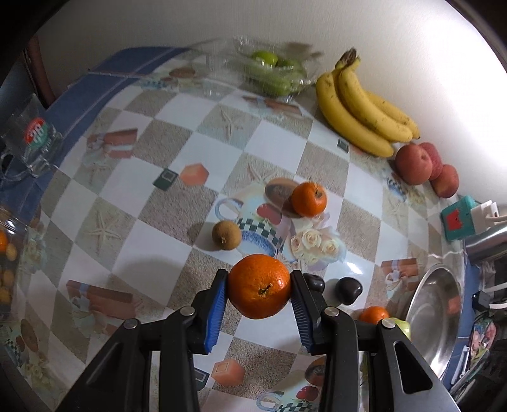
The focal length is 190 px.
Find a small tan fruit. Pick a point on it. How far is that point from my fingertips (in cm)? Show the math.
Where the fingertips would meet: pixel (256, 273), depth ≈ 13.1 cm
Small tan fruit: pixel (226, 234), depth ≈ 16.2 cm
Forward = object depth - fingertip depth = 16.2 - 13.1 = 3.1 cm
Right of the fingertips ≈ -2.5 cm
Down from the fingertips ≈ -2.6 cm
Total distance = √(forward² + right² + down²) = √(3.1² + (-2.5)² + (-2.6)²) = 4.8 cm
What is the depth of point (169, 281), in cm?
16.0
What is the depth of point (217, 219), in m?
0.19
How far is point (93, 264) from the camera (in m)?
0.14
